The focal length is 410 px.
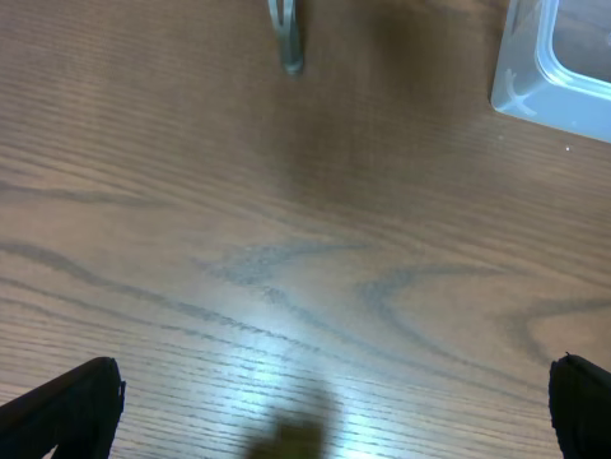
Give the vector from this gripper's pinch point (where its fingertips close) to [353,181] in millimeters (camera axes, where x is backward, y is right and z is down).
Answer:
(-208, 27, -69)

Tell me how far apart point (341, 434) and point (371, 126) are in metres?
0.227

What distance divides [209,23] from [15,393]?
29.8 cm

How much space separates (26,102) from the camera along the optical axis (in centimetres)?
31.3

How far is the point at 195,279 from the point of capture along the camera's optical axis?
307 mm

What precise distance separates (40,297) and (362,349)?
0.765 feet

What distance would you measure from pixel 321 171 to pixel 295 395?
6.48 inches

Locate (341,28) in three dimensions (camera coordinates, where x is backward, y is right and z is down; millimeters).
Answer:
(-304, 27, -148)

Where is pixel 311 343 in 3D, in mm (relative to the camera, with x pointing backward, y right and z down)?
(-303, 5, 83)

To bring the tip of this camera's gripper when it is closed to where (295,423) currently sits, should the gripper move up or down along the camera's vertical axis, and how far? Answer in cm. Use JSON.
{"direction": "down", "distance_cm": 10.8}

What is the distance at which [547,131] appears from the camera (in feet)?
0.972

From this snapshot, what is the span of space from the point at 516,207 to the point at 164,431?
0.306 meters

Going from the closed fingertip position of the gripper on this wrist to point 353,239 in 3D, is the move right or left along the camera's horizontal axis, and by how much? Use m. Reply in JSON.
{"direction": "right", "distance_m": 0.027}

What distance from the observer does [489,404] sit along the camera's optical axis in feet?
0.973

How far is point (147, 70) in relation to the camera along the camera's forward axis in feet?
1.015

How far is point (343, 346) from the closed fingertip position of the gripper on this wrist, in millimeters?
214

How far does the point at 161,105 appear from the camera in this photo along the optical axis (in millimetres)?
309

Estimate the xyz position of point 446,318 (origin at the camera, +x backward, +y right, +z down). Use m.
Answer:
(-0.299, 0.105, 0.066)

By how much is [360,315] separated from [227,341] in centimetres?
9.8

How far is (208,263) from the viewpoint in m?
0.306

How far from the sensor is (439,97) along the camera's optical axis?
0.300 metres

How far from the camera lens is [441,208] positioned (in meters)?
0.299
